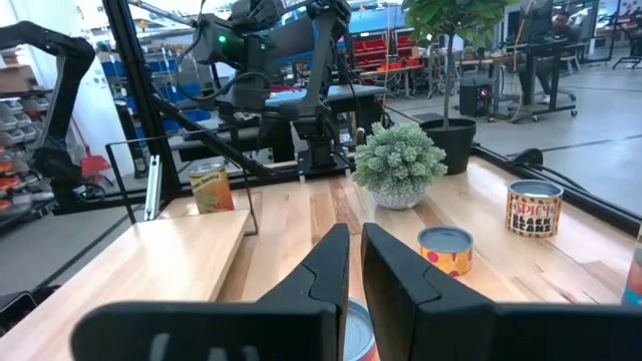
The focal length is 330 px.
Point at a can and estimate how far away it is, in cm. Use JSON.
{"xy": [534, 202], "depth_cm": 41.5}
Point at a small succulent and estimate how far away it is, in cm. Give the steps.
Position in the image: (397, 159)
Edges: (355, 157), (439, 161)
Size in pixels = √((439 - 355)² + (161 - 157)²) = 84 px
Physical size ≈ 12.9 cm
Depth = focal length · physical size / size in pixels = 330 · 12.9 / 84 = 50.7 cm
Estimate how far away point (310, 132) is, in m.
0.738
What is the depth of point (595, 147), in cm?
293.9
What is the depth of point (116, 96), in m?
3.679
